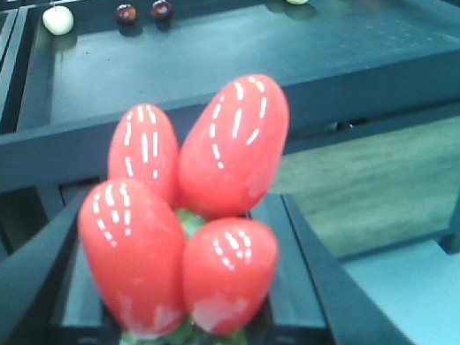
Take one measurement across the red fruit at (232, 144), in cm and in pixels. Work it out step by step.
Actual size ≈ 2.3 cm
Edges: (194, 125), (277, 167)
Size in pixels = sqrt((277 - 194)^2 + (167 - 125)^2) = 93 px
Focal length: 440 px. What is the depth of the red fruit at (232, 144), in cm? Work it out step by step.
Depth = focal length * actual size / size in pixels = 440 * 2.3 / 93 = 10.9 cm
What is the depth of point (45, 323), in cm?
7.9
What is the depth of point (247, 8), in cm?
131.4
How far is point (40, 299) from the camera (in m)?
0.076
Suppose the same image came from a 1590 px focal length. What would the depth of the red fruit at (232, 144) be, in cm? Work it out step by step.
Depth = focal length * actual size / size in pixels = 1590 * 2.3 / 93 = 39.3 cm
